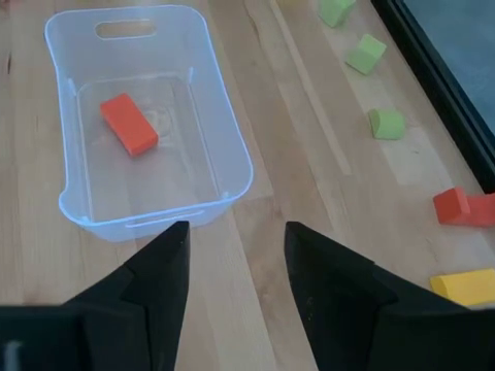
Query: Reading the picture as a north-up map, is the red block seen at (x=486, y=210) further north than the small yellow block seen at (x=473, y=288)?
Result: yes
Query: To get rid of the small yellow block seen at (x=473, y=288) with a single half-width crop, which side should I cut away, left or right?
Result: right
